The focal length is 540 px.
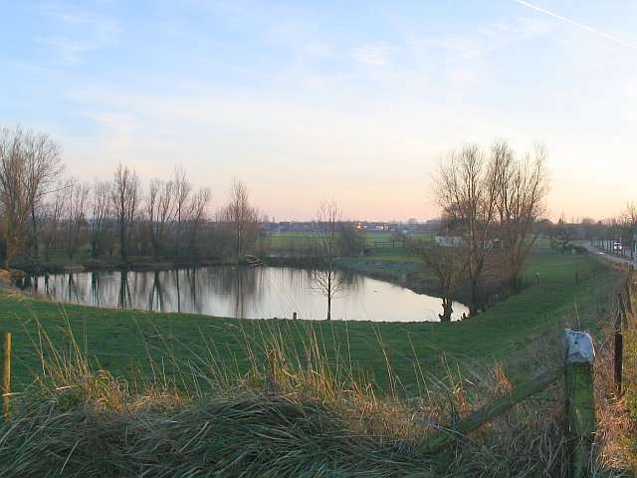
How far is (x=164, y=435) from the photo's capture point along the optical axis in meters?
3.56

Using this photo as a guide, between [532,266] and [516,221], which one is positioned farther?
[532,266]

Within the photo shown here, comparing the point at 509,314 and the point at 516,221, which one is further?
the point at 516,221

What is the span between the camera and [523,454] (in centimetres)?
337

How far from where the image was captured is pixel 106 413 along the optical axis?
380 centimetres

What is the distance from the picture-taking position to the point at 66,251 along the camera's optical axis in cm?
5838

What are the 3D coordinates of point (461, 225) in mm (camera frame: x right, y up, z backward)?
(7894, 743, -29812)

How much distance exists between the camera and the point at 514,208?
3203cm

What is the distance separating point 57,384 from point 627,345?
6.73 m

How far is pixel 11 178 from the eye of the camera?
4369 cm

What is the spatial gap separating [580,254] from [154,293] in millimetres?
46075

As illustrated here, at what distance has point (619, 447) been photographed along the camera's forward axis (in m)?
3.60

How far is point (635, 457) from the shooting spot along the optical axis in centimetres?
371

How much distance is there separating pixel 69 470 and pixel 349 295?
1087 inches

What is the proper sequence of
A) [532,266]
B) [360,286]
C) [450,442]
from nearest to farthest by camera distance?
[450,442]
[360,286]
[532,266]

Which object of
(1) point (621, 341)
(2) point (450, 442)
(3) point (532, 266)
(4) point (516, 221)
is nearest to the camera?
(2) point (450, 442)

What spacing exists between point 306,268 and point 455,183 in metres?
10.3

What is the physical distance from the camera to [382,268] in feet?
161

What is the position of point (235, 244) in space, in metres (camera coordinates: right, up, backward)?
(-9.31, -0.61, -60.41)

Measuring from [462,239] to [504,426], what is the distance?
26.6m

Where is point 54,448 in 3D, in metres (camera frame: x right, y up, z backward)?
(-1.77, -1.41, -3.62)

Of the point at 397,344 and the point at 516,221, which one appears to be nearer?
the point at 397,344

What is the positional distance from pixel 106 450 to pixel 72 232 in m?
62.0
